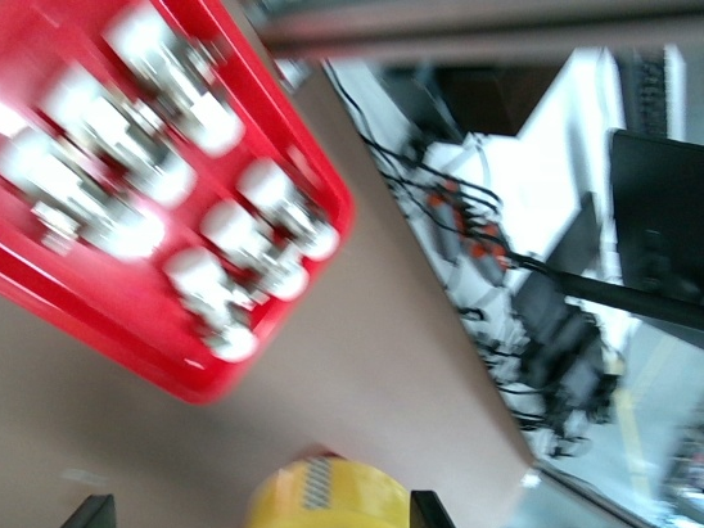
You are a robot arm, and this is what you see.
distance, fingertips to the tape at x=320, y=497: 10.8 cm.
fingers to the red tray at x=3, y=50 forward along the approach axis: 16.7 cm.
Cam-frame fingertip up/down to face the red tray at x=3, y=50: Up.
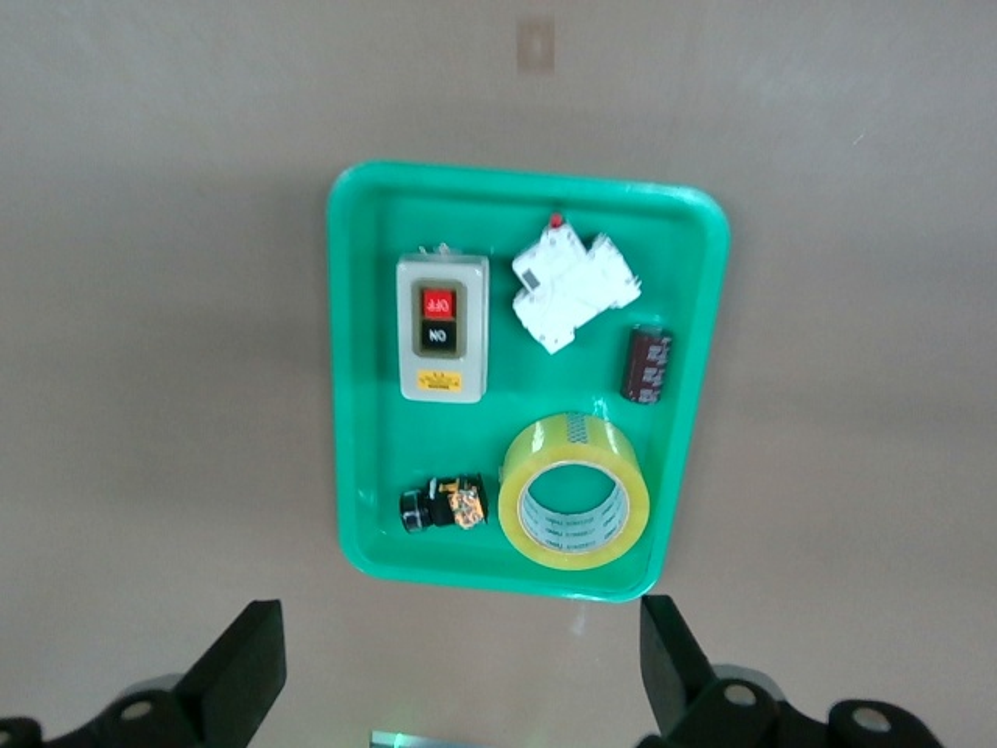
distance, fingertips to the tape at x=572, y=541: 31.8 cm.
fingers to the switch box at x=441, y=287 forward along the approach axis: 23.2 cm.
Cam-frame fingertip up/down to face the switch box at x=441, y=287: Up.
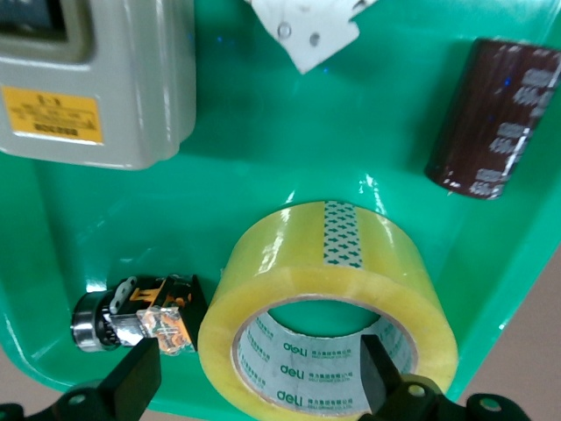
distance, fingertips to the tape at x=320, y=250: 6.5 cm.
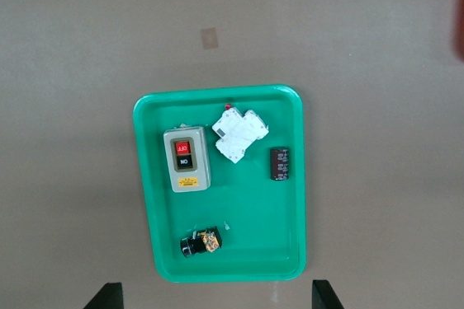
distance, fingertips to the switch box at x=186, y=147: 33.7 cm.
